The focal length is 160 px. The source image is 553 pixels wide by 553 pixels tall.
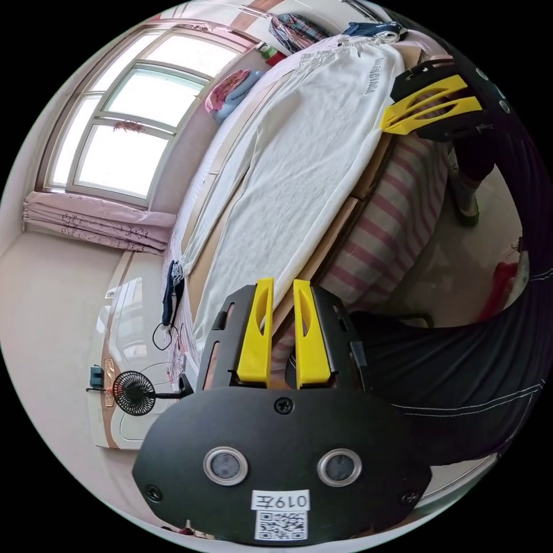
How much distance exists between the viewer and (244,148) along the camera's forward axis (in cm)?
46.1

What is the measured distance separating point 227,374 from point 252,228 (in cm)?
29.7

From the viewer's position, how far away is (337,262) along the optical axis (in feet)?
0.73

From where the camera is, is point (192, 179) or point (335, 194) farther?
point (192, 179)

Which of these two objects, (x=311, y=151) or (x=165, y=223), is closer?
(x=311, y=151)

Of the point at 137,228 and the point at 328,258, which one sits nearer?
the point at 328,258

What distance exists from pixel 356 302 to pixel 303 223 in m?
0.15

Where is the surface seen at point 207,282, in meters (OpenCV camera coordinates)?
(-0.198, 0.005, 0.430)

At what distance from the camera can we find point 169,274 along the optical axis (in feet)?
2.86

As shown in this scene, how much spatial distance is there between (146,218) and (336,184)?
2.33 m

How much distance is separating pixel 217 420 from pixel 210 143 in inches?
98.40

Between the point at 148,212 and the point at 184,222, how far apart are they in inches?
38.53

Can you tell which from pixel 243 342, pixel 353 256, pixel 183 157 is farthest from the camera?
pixel 183 157

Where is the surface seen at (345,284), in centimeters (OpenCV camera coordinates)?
(10.1, 0.5, 23.1)

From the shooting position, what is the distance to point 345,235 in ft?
0.69

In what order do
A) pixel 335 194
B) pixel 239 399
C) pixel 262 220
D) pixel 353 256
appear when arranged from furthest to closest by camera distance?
pixel 262 220
pixel 353 256
pixel 335 194
pixel 239 399

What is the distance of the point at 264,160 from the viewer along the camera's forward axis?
1.103ft

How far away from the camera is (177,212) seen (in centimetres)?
183.1

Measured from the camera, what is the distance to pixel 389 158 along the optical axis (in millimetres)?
159

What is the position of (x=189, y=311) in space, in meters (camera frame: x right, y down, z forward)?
(-0.394, 0.136, 0.653)

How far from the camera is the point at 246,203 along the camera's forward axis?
1.157ft

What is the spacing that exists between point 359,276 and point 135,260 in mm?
2346

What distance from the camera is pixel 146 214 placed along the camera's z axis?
5.168ft
